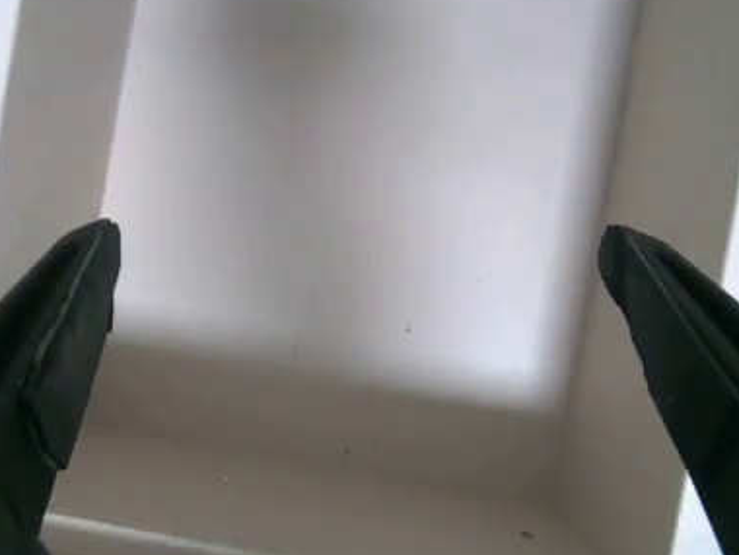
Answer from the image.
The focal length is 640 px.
Let me know the depth of the spot at <619, 110>.

398 millimetres

For this photo, is the spot at <189, 485> or the spot at <469, 411> closer to the camera?

the spot at <189, 485>

Checking: how far is the spot at <177, 201> from the spot at <619, 110>?

284 millimetres

